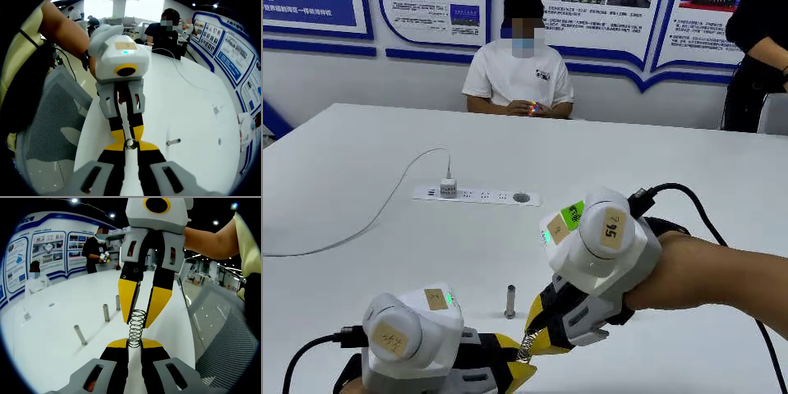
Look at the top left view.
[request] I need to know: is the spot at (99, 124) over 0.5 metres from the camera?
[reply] No
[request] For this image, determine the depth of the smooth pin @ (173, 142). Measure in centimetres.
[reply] Approx. 19.0 centimetres
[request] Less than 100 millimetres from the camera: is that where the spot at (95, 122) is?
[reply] No
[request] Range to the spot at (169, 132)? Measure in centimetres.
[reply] Approx. 24.1 centimetres
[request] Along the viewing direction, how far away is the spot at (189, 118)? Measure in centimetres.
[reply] Approx. 27.3 centimetres
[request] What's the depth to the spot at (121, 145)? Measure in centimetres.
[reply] Approx. 9.2 centimetres
